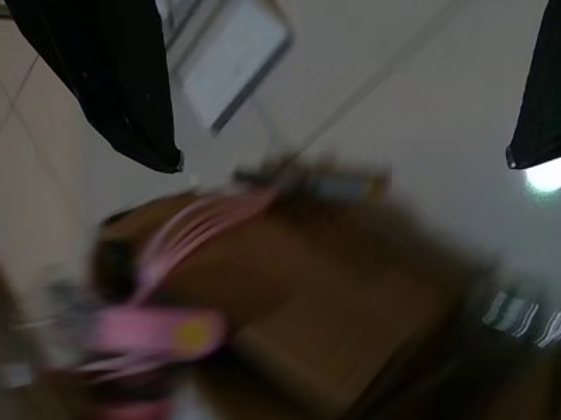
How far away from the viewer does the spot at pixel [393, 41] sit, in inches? Around 31 inches.
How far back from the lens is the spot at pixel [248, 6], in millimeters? Around 901 millimeters.
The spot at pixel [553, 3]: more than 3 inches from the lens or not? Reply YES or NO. YES.
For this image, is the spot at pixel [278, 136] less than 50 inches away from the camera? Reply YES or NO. YES.
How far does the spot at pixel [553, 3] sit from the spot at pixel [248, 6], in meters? Around 0.86 meters.
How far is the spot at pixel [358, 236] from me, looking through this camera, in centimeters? Around 79 centimeters.
